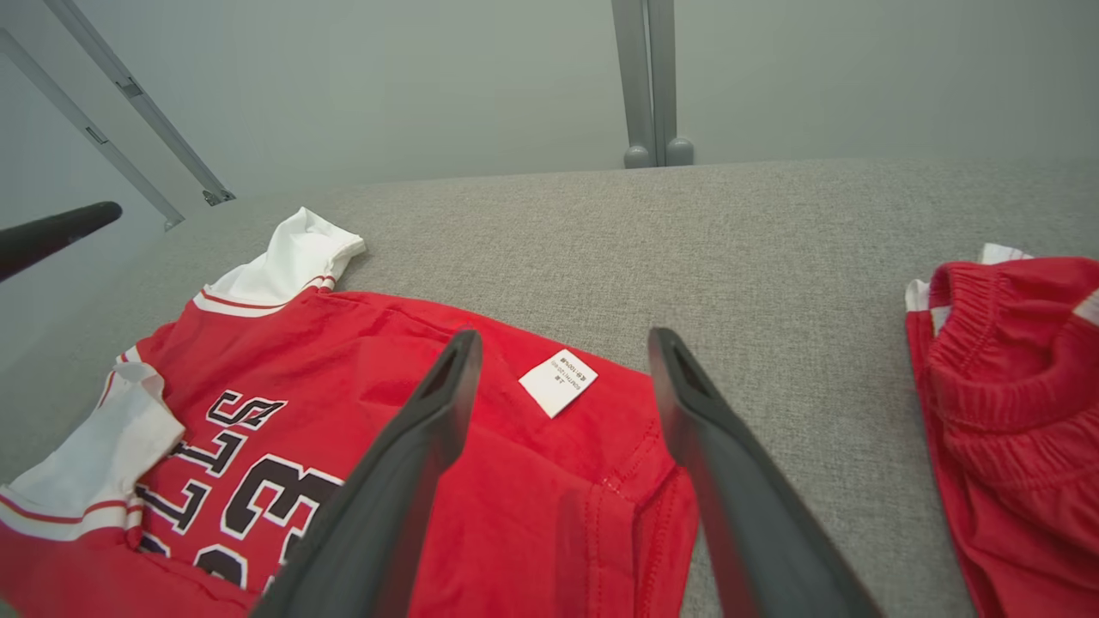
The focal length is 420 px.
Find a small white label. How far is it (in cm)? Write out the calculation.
Location: (559, 382)
Endpoints: (535, 399), (580, 360)
Span in pixels = sqrt((580 - 535)^2 + (399 - 360)^2) = 60 px
Real span ≈ 2.9 cm
Depth = focal length * real span / span in pixels = 420 * 2.9 / 60 = 20.3 cm
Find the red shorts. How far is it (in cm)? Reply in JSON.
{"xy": [1012, 386], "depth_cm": 13.1}
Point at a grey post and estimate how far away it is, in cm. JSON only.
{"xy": [664, 78], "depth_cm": 51.7}
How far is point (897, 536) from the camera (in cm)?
14.1
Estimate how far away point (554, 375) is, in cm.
20.1
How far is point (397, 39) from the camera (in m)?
0.557
